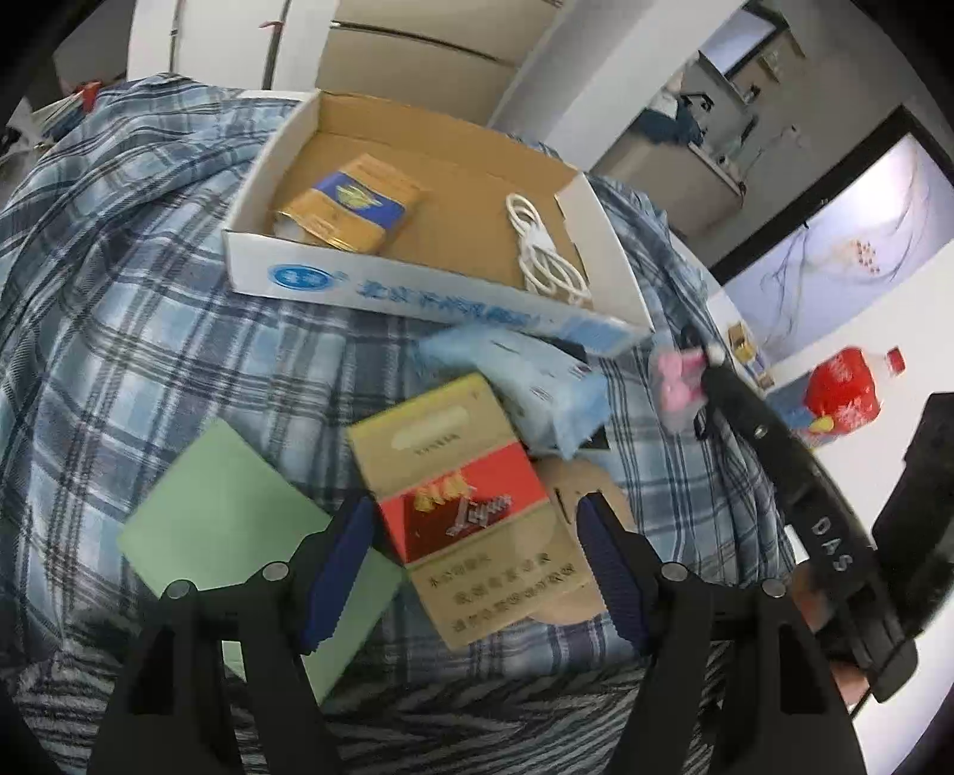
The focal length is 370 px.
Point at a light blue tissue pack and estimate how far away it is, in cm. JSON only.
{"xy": [554, 399], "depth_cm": 12.8}
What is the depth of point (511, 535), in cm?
11.7
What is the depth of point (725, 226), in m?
1.480
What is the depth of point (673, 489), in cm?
22.0
